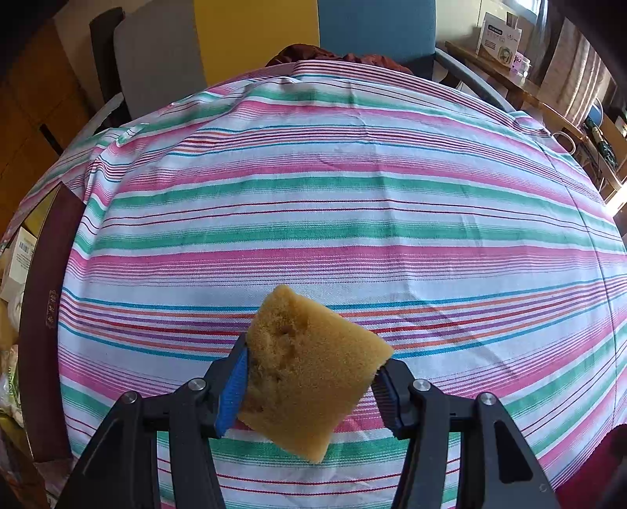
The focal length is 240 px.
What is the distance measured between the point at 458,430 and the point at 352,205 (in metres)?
0.15

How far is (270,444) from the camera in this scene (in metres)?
0.10

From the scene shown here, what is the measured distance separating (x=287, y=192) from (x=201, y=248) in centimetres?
7.4

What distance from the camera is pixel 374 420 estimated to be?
0.351ft

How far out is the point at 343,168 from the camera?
179 millimetres

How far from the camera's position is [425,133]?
200mm

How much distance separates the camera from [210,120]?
8.48 inches

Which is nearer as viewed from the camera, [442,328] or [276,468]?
[276,468]

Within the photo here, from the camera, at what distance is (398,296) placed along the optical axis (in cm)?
13.6

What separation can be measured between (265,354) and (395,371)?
5.6 cm

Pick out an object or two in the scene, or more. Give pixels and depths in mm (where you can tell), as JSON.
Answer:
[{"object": "yellow sponge", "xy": [310, 368], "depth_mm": 94}, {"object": "wooden side table", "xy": [521, 86]}, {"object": "striped tablecloth", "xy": [333, 196], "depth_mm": 168}]

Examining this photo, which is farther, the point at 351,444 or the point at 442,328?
the point at 442,328

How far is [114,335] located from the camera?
0.13m

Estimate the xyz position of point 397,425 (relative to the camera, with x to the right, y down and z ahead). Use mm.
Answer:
(29, 50, 63)

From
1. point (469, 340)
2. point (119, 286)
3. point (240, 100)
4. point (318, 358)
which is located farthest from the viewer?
point (240, 100)

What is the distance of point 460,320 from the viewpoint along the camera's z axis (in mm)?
126

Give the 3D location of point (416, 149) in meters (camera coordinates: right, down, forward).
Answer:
(0.103, -0.117, 0.189)
